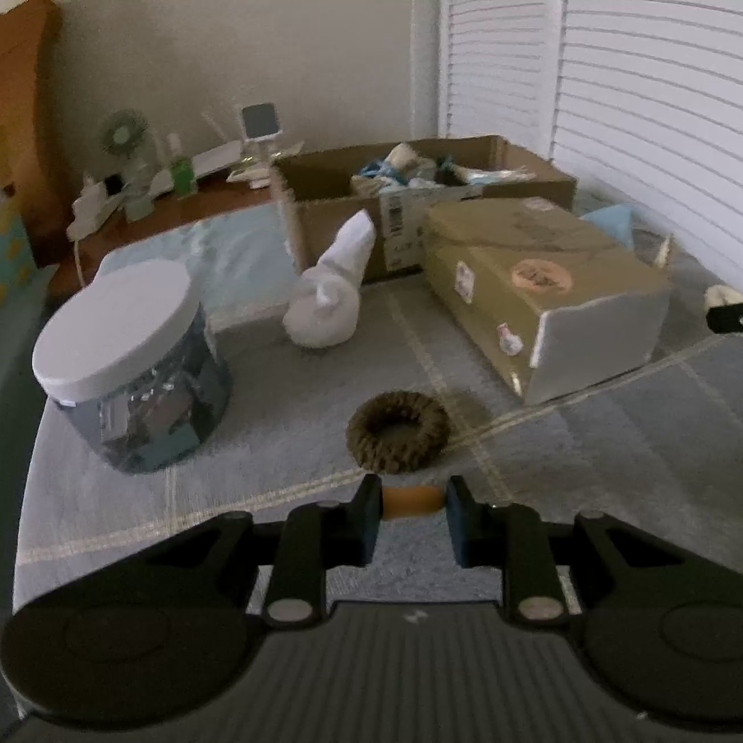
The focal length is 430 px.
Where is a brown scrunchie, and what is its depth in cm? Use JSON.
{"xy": [377, 455], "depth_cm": 18.1}
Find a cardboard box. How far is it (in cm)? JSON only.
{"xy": [564, 310], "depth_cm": 17.5}
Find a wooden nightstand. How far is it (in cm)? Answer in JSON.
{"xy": [215, 197], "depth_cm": 63.0}
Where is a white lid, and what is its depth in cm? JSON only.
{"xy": [123, 323], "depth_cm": 16.1}
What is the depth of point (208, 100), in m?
0.69
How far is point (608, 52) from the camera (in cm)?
34.9
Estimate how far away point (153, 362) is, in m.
0.16
